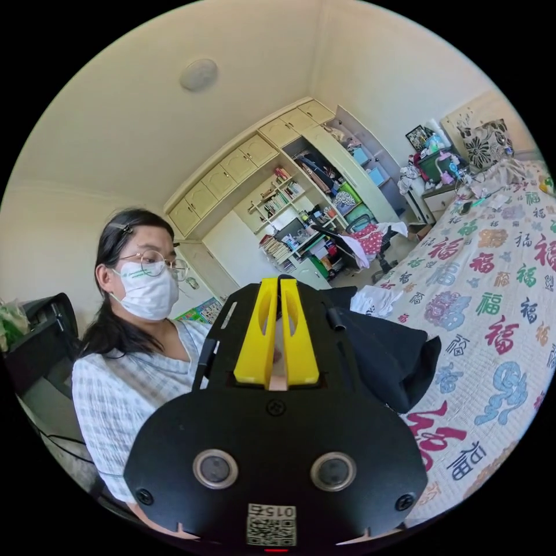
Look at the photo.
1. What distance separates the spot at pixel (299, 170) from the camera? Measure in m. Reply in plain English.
It's 2.19 m away.
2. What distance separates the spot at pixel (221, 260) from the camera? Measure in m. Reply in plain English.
It's 3.13 m away.
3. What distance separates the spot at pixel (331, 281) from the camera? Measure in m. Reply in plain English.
It's 2.94 m away.
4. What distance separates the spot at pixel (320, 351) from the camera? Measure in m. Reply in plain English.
It's 0.07 m away.
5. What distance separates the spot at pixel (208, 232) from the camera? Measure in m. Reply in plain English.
It's 3.03 m away.
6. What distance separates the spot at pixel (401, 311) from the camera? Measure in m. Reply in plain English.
It's 0.52 m away.
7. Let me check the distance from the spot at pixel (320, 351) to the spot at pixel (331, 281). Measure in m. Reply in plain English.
About 3.03 m.
